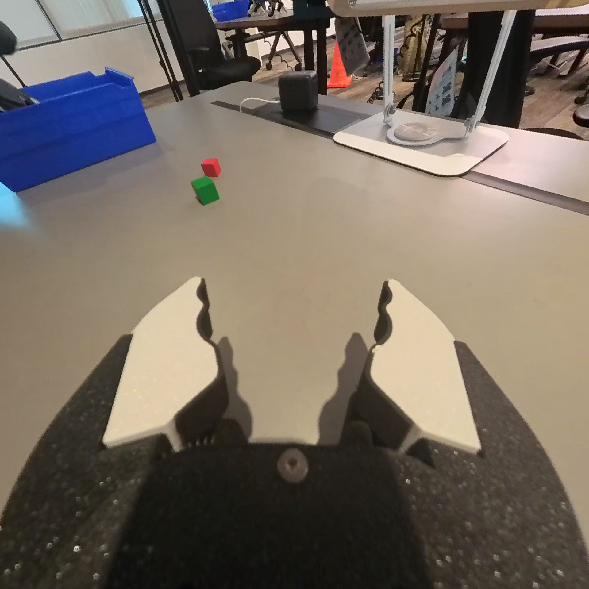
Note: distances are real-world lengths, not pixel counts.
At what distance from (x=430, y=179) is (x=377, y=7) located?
8.34 inches

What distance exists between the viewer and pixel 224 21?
7.517 ft

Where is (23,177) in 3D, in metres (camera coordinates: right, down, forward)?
(-0.471, -0.203, 0.429)

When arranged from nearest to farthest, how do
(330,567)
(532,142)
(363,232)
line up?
(330,567), (363,232), (532,142)

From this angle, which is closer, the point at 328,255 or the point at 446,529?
the point at 446,529

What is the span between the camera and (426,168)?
33.2 centimetres

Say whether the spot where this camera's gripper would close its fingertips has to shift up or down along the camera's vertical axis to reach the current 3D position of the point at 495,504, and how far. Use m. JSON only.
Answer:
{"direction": "down", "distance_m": 0.050}

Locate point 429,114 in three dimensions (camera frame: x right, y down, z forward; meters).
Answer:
(0.250, -0.334, 0.459)

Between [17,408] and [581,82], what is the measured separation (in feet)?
13.813

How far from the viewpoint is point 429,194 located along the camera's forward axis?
0.302 meters

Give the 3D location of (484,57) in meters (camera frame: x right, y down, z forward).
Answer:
(0.573, -0.714, 0.745)

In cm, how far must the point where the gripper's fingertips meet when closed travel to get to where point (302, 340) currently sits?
7.4

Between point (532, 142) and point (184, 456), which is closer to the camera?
point (184, 456)

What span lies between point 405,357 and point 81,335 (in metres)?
0.276

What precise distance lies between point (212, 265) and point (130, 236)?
0.452 feet

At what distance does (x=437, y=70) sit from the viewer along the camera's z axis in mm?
1338

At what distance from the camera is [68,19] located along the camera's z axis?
3.257 meters

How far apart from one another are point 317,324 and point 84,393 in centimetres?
16.1

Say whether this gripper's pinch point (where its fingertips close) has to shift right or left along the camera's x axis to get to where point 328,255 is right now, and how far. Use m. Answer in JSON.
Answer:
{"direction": "right", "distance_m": 0.036}

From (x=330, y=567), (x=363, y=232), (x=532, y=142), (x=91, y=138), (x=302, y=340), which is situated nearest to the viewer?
(x=330, y=567)

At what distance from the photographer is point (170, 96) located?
3885 mm

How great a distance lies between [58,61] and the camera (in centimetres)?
333.4

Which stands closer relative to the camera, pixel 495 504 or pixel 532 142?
pixel 495 504

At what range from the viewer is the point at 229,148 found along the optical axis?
457 mm

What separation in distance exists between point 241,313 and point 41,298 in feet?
0.746

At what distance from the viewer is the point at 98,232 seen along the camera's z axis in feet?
1.085

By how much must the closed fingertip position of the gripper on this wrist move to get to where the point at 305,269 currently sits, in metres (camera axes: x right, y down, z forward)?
(0.011, -0.016, 0.105)
